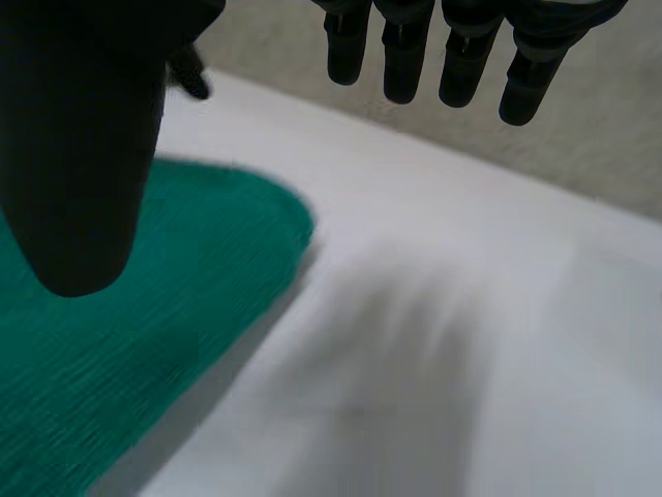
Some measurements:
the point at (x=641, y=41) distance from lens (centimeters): 45.8
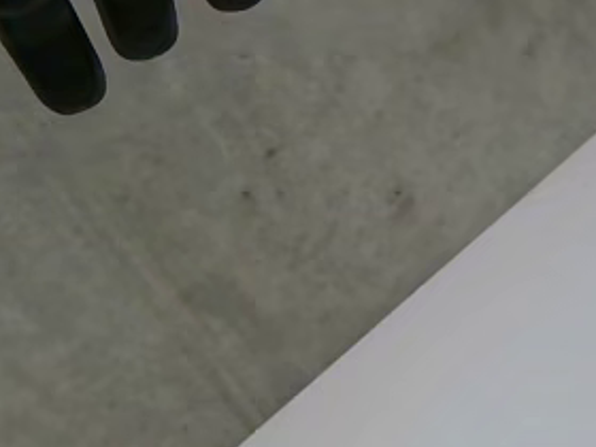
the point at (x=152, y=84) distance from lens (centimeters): 64.1
